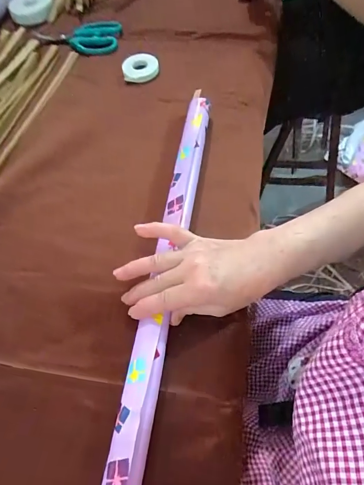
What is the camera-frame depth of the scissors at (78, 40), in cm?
62.3
